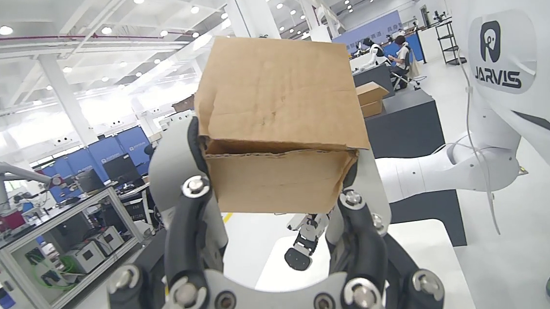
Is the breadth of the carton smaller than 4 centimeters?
no
